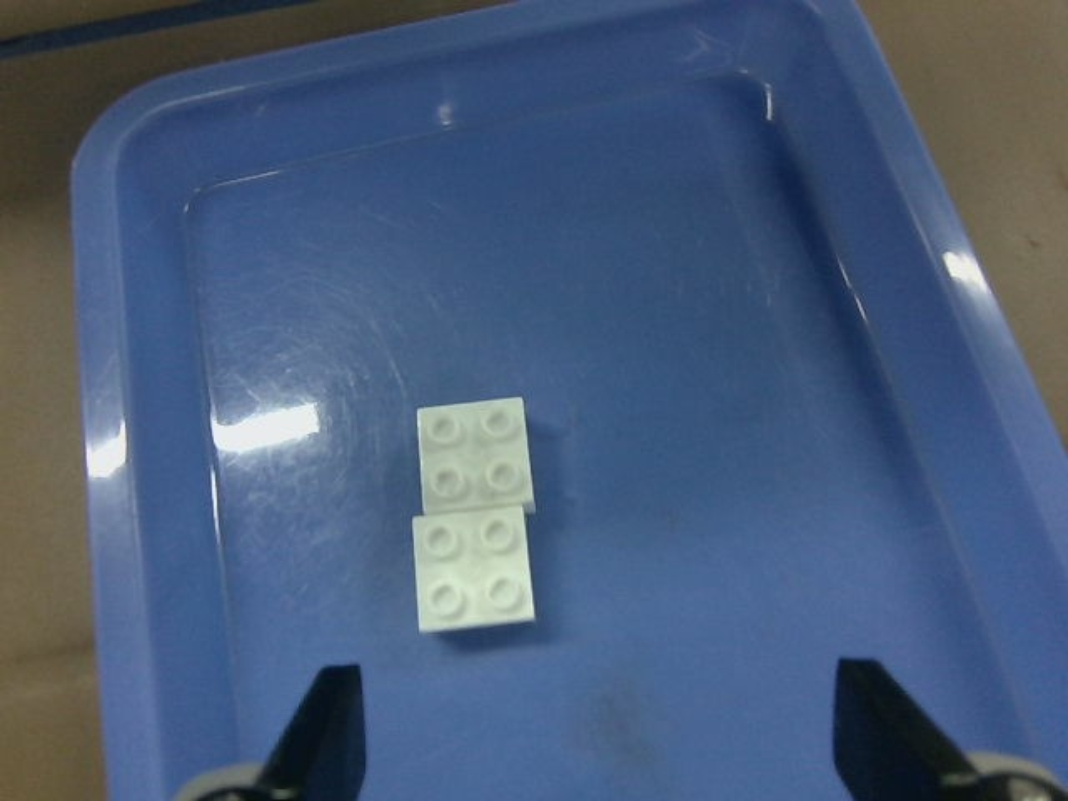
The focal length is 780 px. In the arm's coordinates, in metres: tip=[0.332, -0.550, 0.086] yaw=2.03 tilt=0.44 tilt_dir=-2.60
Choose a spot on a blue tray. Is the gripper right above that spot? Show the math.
Blue tray: pixel (658, 221)
Where the gripper would land: (591, 675)
Error right in the image ≈ 0.031 m
Error up in the image ≈ 0.150 m
Image right, in the arm's axes = (cos(yaw), sin(yaw)) = (cos(2.03), sin(2.03)) = (-0.443, 0.896)
Image up, in the arm's axes = (-sin(yaw), cos(yaw)) = (-0.896, -0.443)
Move = error right · image right + error up · image up = 0.031 · (-0.443, 0.896) + 0.150 · (-0.896, -0.443) = (-0.148, -0.039) m
Goal = tip + move = (0.332, -0.550) + (-0.148, -0.039) = (0.184, -0.589) m
Distance to move = √((-0.148)² + (-0.039)²) = 0.153 m
Lined up (within 0.02 m)? 0.153 ≥ 0.02, so no
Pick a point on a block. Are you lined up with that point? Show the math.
Block: pixel (473, 566)
Where the gripper would land: (591, 675)
Error right in the image ≈ -0.032 m
Error up in the image ≈ 0.029 m
Image right, in the arm's axes = (cos(yaw), sin(yaw)) = (cos(2.03), sin(2.03)) = (-0.443, 0.896)
Image up, in the arm's axes = (-sin(yaw), cos(yaw)) = (-0.896, -0.443)
Move = error right · image right + error up · image up = -0.032 · (-0.443, 0.896) + 0.029 · (-0.896, -0.443) = (-0.012, -0.042) m
Goal = tip + move = (0.332, -0.550) + (-0.012, -0.042) = (0.320, -0.592) m
Distance to move = √((-0.012)² + (-0.042)²) = 0.044 m
Lined up (within 0.02 m)? 0.044 ≥ 0.02, so no
